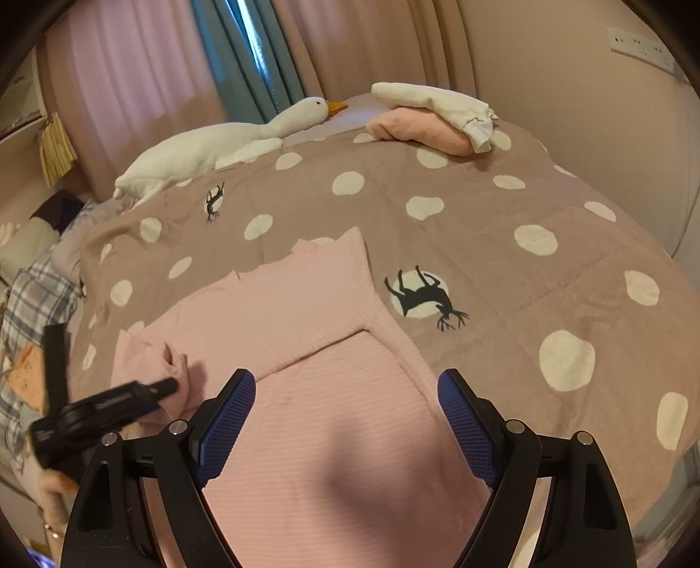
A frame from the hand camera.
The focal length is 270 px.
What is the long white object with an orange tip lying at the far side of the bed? A plush goose
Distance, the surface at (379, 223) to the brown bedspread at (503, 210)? around 8.2 inches
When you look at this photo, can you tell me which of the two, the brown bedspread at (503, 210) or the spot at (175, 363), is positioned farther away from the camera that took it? the brown bedspread
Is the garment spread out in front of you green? No, it's pink.
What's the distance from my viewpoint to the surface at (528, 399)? around 7.5 inches
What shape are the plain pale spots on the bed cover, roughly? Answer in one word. Round
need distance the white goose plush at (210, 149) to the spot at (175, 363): around 26.1 inches
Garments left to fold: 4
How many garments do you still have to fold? 4 garments
